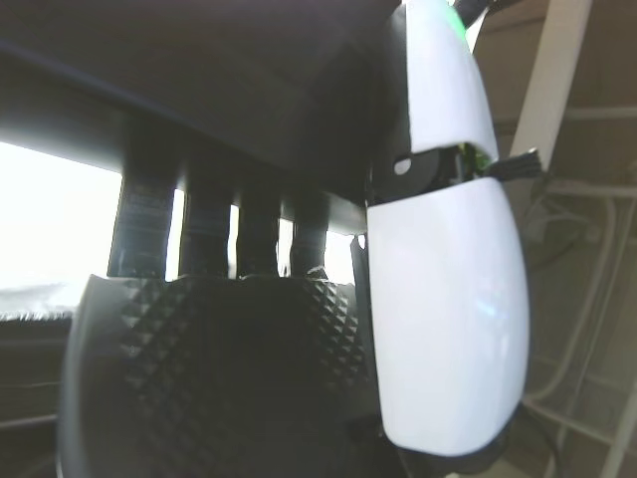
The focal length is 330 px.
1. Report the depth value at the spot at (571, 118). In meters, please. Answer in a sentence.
In this image, the depth of the spot at (571, 118) is roughly 1.72 m.
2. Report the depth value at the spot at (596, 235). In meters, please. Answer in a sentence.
In this image, the depth of the spot at (596, 235) is roughly 1.79 m.
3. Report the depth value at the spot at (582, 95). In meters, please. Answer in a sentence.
In this image, the depth of the spot at (582, 95) is roughly 1.67 m.
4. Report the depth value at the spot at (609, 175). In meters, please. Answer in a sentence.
In this image, the depth of the spot at (609, 175) is roughly 1.69 m.
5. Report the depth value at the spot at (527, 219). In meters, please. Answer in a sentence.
In this image, the depth of the spot at (527, 219) is roughly 1.84 m.
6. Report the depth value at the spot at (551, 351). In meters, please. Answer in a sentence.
In this image, the depth of the spot at (551, 351) is roughly 1.93 m.
